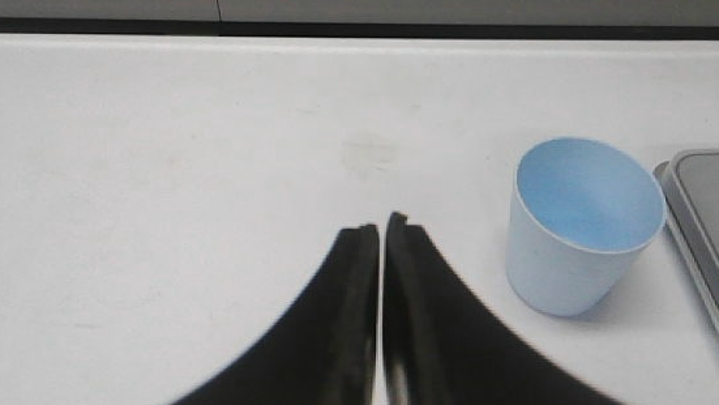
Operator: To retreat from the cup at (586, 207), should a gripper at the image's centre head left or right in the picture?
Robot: left
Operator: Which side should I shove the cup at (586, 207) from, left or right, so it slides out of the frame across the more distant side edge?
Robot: right
